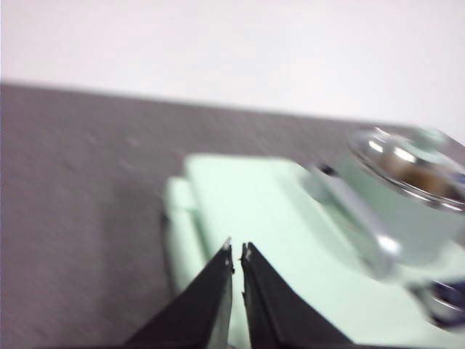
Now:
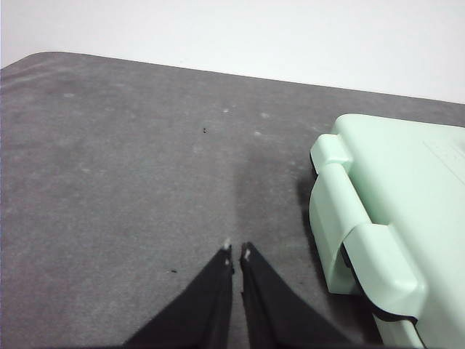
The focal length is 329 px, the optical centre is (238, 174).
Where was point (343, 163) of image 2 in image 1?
[190, 211]
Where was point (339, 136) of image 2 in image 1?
[187, 180]
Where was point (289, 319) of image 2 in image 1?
on the gripper
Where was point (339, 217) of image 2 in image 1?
[182, 262]
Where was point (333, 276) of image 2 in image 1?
hidden
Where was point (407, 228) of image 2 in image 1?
hidden
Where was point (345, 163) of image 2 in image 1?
[192, 210]
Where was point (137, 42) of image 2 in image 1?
out of view
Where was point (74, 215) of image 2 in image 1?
out of view
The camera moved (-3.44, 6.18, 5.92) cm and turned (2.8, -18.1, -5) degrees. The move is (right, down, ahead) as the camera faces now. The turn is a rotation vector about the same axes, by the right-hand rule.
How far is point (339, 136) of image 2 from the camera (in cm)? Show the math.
Same point in image 1: (187, 180)
Lens distortion: small
With the camera's turn undone = (187, 180) rotated by (-2.8, 18.1, 5) degrees = (291, 196)
Parallax in y = 196 − 136 = 60 px
Pixels from centre = 196 − 174 = 22 px
Depth = (focal length × move down − pixels from centre × move ahead) ÷ parallax = (329 × 6.18 − 22 × 5.92) ÷ 60 = (2033.22 − 130.24) ÷ 60 = 1902.98 ÷ 60 = 31.7 cm
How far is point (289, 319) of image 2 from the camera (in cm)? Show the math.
Same point in image 1: it moves with the camera, so can't triangulate
Depth ≈ 7.3 cm
